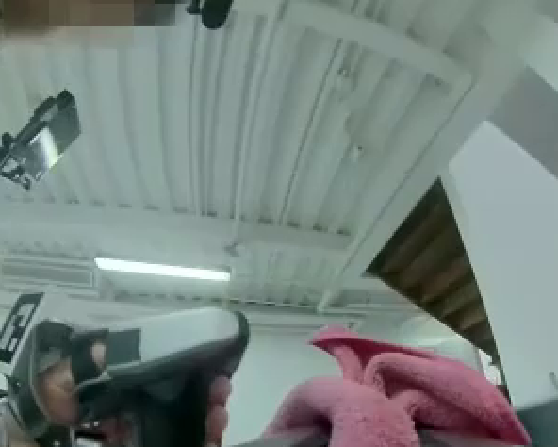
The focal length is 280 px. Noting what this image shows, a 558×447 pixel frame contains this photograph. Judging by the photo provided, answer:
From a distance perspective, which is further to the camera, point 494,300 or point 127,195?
point 127,195

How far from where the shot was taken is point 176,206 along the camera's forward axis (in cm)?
251.6

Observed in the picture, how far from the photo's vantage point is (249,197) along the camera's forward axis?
2.384 metres

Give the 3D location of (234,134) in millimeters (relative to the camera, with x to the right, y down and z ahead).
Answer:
(-301, -583, 1977)

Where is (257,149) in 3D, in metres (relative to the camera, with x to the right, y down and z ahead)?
(-0.155, -0.502, 2.044)

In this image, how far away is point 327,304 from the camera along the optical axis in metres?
3.192

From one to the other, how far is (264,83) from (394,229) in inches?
55.48

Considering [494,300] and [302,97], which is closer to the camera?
[494,300]

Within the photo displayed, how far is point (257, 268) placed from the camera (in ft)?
10.465

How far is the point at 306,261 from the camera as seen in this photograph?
3.029m

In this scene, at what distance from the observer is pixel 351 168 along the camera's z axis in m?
2.108

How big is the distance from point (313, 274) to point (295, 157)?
1.557 metres

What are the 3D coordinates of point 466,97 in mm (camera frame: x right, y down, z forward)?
(936, -734, 1294)

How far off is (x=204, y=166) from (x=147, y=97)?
24.25 inches

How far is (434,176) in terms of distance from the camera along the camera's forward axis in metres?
1.730

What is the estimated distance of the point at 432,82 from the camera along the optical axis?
1.534m

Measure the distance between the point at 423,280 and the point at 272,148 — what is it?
1.921 metres

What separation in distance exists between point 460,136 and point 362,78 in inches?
26.41

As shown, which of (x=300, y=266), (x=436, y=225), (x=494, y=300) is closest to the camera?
(x=494, y=300)

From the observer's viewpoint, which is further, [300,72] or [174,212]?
[174,212]

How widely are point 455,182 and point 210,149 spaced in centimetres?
163.9

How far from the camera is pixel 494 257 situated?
1197 mm

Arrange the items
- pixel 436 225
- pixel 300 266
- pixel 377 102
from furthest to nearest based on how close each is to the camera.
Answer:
1. pixel 300 266
2. pixel 436 225
3. pixel 377 102
